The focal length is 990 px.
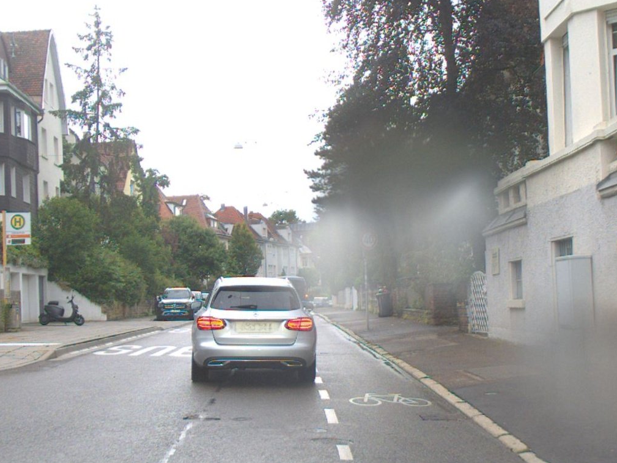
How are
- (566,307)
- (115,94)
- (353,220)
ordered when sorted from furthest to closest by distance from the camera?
(353,220) → (115,94) → (566,307)

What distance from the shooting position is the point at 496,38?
2166cm

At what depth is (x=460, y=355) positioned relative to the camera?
17.0 metres

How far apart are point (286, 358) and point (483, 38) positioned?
11314 mm

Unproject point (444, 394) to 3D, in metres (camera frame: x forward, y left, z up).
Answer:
(12.32, -1.70, -1.95)

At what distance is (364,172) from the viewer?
938 inches

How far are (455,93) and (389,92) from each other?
181 cm

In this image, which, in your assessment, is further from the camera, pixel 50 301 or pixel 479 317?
pixel 50 301

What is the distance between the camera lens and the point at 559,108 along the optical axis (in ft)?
52.2

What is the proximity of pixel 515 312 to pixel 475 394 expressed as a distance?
749cm

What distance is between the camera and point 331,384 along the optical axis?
13.5 meters

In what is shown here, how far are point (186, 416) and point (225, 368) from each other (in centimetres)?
277

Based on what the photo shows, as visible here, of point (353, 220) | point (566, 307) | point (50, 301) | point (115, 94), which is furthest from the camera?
point (353, 220)

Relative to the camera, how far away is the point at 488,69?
2237 centimetres

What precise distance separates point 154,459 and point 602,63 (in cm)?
940

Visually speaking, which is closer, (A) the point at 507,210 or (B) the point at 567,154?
(B) the point at 567,154

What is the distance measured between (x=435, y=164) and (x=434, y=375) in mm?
9313

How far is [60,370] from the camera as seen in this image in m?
15.9

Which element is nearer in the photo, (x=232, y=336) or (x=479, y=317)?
(x=232, y=336)

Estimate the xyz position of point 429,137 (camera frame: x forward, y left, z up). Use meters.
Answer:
(22.55, -2.75, 2.03)

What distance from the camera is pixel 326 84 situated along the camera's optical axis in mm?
22290

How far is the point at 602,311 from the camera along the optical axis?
1351 centimetres

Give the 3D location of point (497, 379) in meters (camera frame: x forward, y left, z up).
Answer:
(12.50, -2.40, -1.79)
